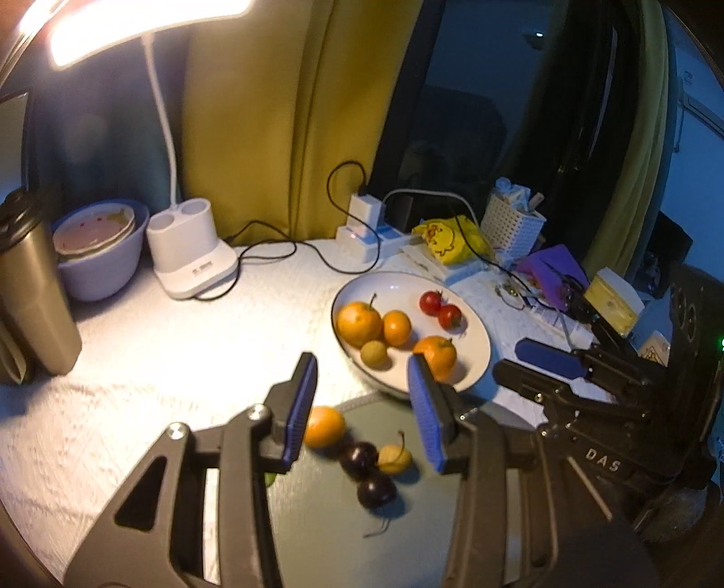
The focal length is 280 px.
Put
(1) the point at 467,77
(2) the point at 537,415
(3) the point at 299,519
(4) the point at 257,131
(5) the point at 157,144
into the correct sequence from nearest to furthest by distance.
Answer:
(3) the point at 299,519, (5) the point at 157,144, (2) the point at 537,415, (4) the point at 257,131, (1) the point at 467,77

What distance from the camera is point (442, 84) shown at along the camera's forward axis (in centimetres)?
40.0

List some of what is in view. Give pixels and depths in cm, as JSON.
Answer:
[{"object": "white plate", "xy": [475, 326], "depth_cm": 31.1}, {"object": "dark round mat", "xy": [434, 520], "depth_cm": 15.2}, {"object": "small yellow fruit", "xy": [394, 458], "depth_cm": 17.3}]

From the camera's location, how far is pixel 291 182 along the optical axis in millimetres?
356

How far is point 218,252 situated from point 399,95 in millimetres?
372

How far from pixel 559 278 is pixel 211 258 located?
58.1 cm

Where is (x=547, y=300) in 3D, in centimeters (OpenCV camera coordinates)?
(31.8, 1.2, 39.5)

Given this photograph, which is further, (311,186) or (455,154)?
(455,154)

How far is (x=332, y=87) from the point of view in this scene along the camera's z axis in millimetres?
269

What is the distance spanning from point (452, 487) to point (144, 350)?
305 mm

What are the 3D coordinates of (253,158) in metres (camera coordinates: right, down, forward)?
(-0.132, -0.166, 0.296)

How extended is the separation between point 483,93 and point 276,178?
0.51 meters

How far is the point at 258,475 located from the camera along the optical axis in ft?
0.18

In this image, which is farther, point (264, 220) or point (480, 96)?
point (480, 96)

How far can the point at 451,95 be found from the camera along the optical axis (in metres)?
0.43

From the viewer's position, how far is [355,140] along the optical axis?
332mm

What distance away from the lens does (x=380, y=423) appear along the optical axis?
0.713 ft

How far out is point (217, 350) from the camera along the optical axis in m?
0.24
